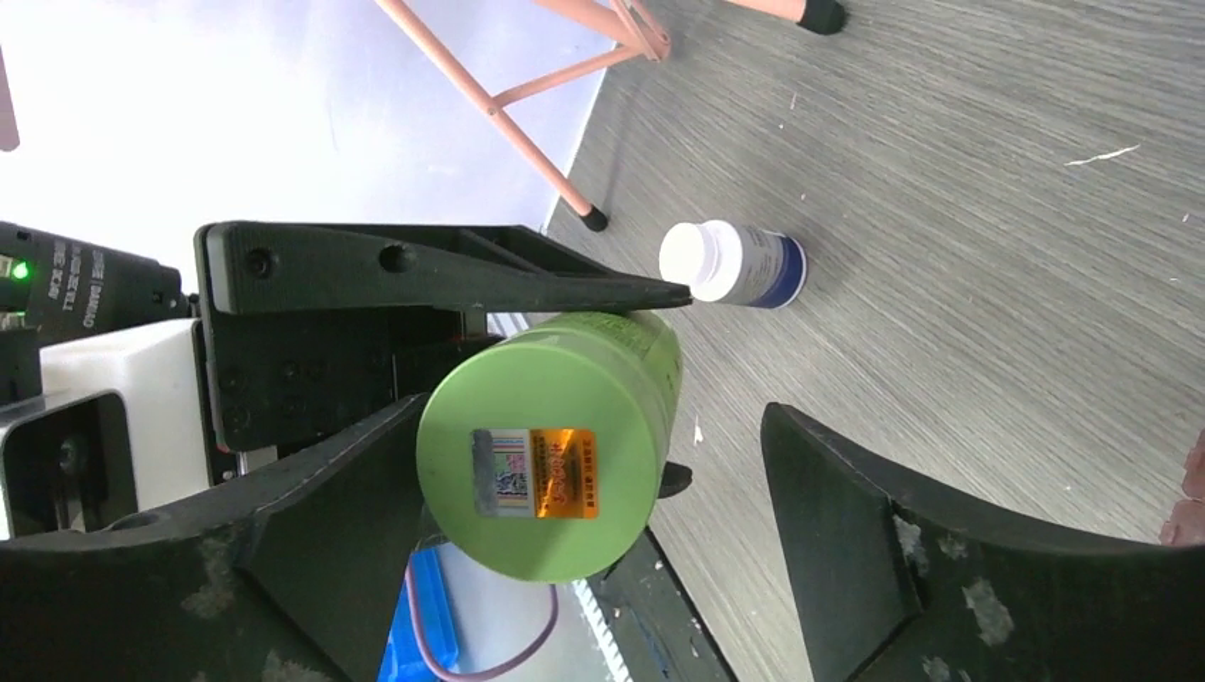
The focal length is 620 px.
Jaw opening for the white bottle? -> about 5 centimetres
